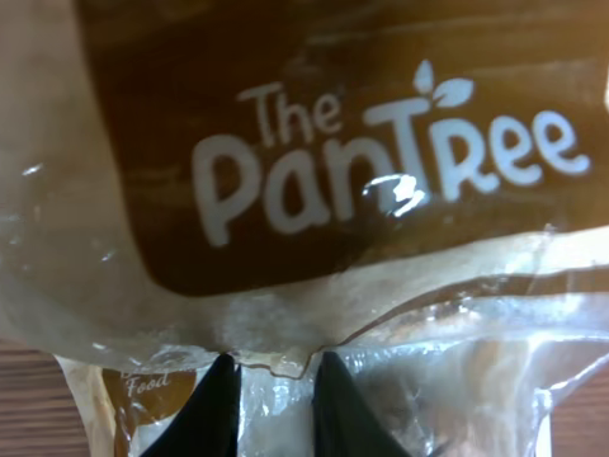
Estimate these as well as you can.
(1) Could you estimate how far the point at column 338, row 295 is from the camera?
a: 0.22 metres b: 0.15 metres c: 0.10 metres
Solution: c
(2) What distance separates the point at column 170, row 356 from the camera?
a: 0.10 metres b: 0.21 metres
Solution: a
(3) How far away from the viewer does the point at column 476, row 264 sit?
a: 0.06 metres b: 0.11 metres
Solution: b
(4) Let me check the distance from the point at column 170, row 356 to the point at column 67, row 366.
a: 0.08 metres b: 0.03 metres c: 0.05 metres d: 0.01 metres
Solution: b
